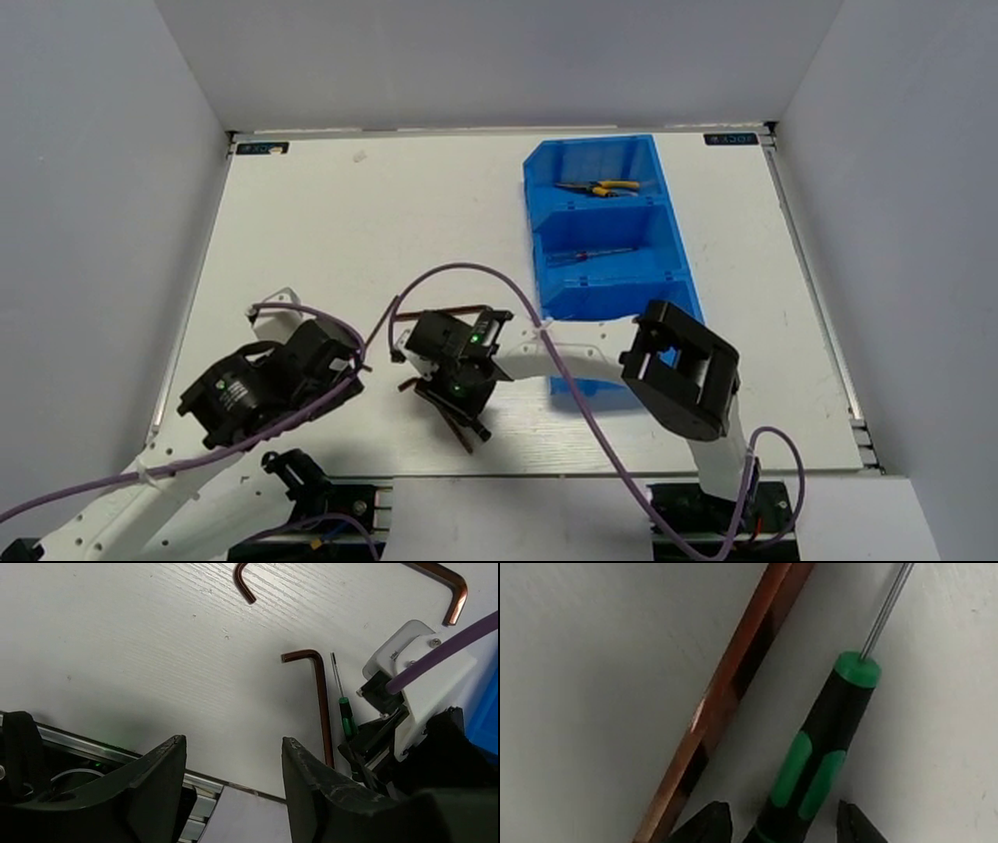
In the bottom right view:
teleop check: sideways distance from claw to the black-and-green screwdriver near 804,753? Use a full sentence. Measured left/right from the fingertips, the black-and-green screwdriver near 804,753 sits 6 millimetres right.
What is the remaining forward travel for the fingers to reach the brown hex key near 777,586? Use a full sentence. Ignoring sideways offset, the brown hex key near 777,586 is ahead of the fingertips along the tool axis by 14 millimetres.
